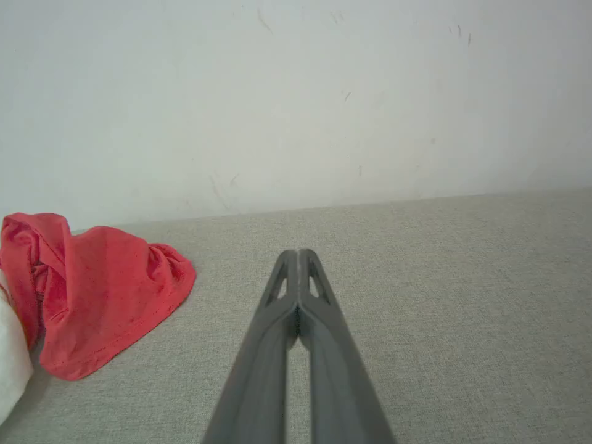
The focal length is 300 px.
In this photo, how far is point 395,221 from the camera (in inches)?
15.15

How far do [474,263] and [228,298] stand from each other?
244mm

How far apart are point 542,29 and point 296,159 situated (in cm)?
42.7

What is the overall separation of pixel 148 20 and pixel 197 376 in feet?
1.46

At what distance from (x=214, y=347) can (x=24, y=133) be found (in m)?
0.51

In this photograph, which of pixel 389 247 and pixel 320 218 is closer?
pixel 389 247

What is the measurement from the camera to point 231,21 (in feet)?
1.34

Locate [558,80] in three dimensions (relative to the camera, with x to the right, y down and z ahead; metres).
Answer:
(0.432, -0.233, 0.464)

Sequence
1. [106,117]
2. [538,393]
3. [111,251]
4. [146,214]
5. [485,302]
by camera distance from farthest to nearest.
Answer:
1. [146,214]
2. [106,117]
3. [111,251]
4. [485,302]
5. [538,393]

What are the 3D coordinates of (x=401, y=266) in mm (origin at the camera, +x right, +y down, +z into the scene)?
(105, 45, 303)

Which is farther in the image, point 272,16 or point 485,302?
point 272,16

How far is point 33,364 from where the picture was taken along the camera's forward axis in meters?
0.25

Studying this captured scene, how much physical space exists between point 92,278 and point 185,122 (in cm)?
30.4

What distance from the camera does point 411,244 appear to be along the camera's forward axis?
1.099ft

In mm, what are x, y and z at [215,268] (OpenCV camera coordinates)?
(-86, 49, 326)

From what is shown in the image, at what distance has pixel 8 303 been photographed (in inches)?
9.61

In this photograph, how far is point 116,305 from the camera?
27.2 centimetres

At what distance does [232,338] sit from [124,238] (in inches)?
6.31

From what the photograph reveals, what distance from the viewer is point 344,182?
564 mm

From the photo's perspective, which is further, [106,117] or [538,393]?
[106,117]

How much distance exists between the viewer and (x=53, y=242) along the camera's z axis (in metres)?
0.28

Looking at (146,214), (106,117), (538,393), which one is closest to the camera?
(538,393)

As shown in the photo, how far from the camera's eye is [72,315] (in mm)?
239
